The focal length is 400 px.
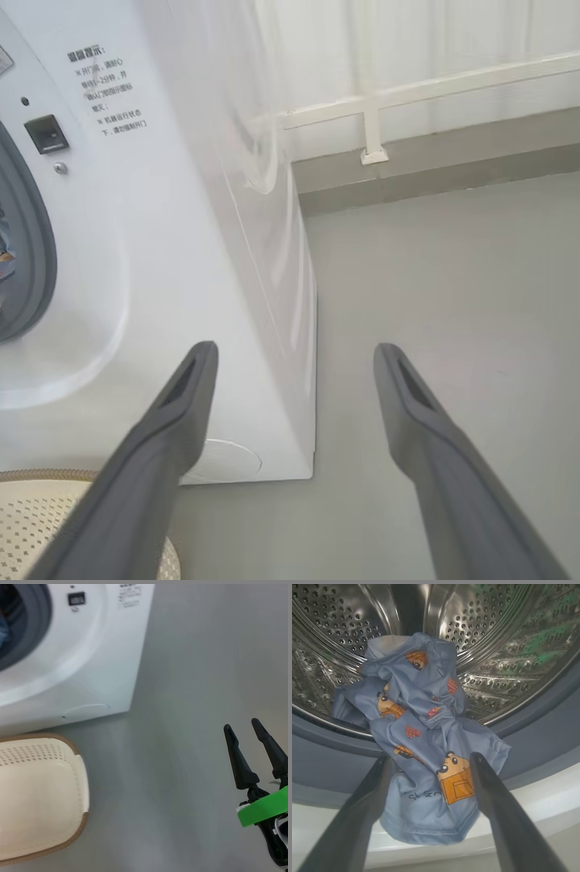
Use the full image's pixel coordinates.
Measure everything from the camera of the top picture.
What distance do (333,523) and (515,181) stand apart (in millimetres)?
827

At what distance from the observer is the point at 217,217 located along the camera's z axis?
26.7 cm

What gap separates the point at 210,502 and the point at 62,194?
41.0cm

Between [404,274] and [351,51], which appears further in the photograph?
[351,51]

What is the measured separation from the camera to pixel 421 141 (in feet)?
3.329

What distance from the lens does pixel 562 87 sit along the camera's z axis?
3.043 ft

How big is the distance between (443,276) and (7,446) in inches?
27.91

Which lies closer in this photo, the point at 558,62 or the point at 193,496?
the point at 193,496

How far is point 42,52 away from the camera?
0.205 m

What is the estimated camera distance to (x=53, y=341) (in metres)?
0.377

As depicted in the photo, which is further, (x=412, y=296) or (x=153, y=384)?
(x=412, y=296)

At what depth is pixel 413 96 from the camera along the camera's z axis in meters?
0.892

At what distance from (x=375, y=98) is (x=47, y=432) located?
89.3 cm

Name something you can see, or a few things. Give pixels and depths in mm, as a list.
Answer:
- white rail (493, 73): 860 mm

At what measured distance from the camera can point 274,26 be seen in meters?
0.827

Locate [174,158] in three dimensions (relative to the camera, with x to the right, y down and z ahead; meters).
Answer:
(-0.069, -0.080, 0.239)

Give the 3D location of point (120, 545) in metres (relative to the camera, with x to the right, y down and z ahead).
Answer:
(-0.023, 0.035, 0.052)

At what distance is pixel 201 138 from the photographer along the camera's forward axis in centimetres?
25.5
